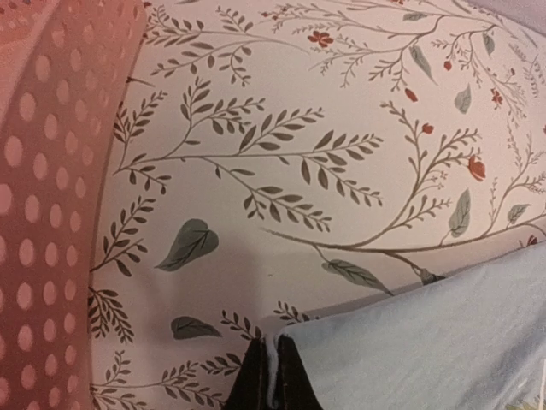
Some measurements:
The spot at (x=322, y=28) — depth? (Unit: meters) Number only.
0.162

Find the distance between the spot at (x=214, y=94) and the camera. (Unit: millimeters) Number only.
147

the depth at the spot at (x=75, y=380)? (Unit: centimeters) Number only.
9.2

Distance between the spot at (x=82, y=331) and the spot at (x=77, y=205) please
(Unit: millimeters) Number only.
58

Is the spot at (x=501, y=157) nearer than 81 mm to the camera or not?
no

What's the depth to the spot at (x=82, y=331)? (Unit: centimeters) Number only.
10.5

